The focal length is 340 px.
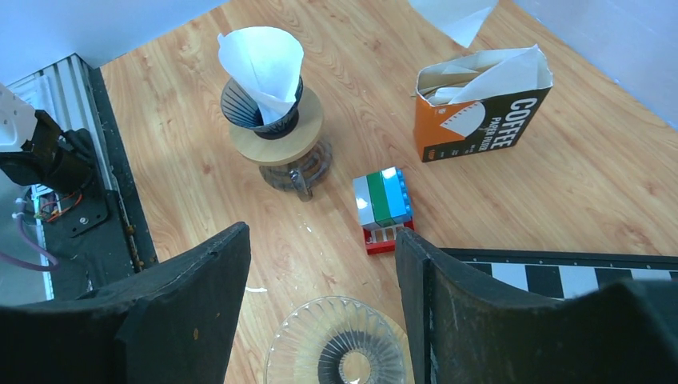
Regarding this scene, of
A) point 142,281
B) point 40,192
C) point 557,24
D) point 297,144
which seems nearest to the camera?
point 142,281

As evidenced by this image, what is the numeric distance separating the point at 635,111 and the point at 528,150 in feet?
0.524

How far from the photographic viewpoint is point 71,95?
0.650m

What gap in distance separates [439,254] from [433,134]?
1.149 feet

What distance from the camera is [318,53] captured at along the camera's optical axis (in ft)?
1.987

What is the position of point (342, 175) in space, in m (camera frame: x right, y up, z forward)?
(0.010, 0.021, 0.503)

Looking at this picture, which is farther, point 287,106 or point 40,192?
point 40,192

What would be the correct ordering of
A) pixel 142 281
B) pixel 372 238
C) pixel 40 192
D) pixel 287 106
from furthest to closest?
pixel 40 192
pixel 372 238
pixel 287 106
pixel 142 281

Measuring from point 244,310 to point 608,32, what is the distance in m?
0.627

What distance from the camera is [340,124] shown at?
53.9 centimetres

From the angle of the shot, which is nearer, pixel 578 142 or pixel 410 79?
pixel 578 142

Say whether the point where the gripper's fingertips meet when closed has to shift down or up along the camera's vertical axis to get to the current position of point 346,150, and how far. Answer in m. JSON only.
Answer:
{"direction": "up", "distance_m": 0.077}

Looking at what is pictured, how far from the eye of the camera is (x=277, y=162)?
40.9 centimetres

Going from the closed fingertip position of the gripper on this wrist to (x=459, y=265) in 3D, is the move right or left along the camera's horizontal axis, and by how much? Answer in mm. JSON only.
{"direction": "right", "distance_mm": 41}

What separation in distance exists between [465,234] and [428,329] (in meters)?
0.380

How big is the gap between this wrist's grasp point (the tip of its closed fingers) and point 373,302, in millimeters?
308

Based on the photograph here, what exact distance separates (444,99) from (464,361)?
14.22 inches

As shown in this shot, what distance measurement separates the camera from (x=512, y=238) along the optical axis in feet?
1.422

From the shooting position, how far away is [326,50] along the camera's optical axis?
0.605 m

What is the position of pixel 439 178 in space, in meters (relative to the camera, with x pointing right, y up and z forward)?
(0.145, 0.017, 0.480)

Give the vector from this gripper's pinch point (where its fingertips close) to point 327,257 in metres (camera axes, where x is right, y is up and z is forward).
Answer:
(-0.005, -0.072, 0.309)

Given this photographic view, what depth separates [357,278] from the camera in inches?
17.40

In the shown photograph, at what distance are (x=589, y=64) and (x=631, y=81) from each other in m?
0.061

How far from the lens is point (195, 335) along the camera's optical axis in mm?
93

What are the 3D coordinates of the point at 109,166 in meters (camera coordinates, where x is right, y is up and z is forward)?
(-0.389, 0.040, 0.587)

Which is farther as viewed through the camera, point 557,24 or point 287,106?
point 557,24

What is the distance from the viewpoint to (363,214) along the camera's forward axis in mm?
424
